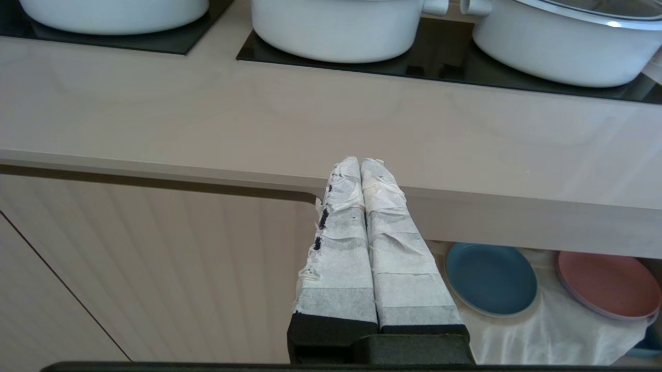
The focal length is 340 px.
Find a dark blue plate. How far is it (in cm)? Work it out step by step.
Position in the image: (490, 273)
Endpoints: (448, 277), (536, 284)
Apparent size = sqrt((536 - 448)^2 + (284 - 277)^2) = 88 px
Real size: about 18.9 cm
Distance from the camera = focal length * real size / apparent size = 340 * 18.9 / 88 = 73.0 cm
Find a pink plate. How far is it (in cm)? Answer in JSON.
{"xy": [610, 282], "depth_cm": 76.2}
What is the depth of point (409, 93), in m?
0.53
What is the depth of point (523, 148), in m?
0.45
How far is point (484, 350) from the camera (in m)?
0.70
